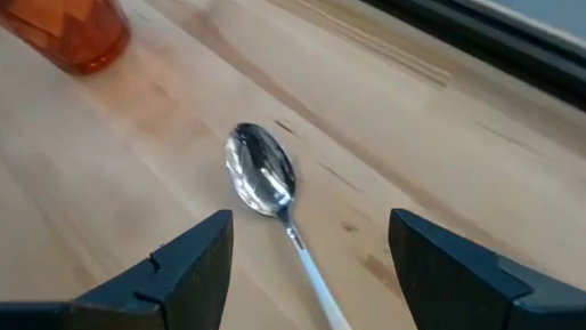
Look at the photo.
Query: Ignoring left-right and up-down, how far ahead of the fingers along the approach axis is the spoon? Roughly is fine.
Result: 3 inches.
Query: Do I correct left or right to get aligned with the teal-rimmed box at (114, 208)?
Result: I can't answer that: there isn't a teal-rimmed box in the photo.
